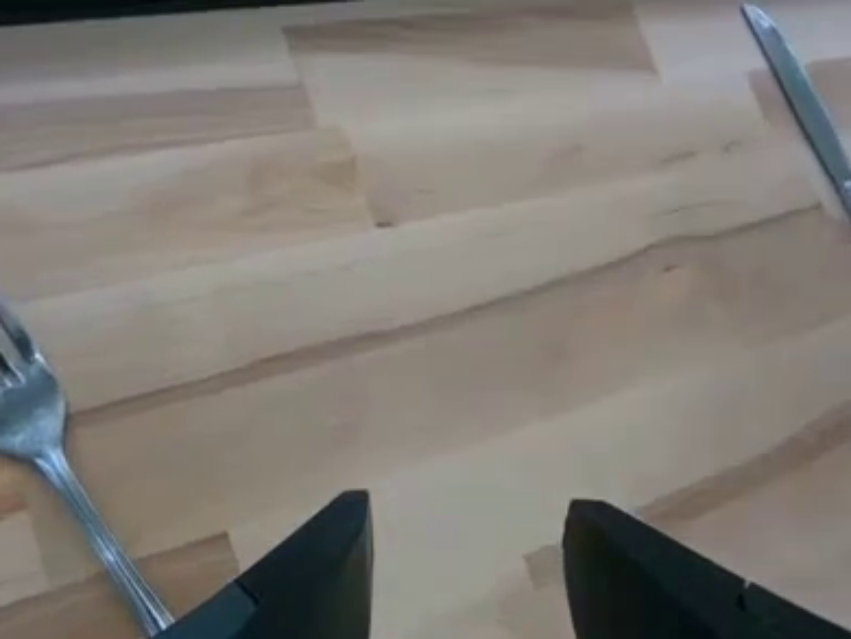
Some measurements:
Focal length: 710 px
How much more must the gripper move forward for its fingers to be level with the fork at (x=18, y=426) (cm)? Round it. 10 centimeters
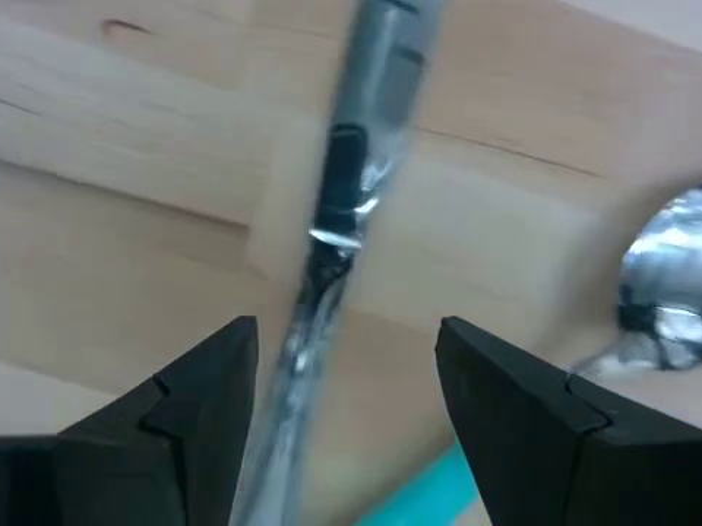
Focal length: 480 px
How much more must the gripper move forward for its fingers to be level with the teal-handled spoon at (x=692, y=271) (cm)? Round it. 2 centimeters
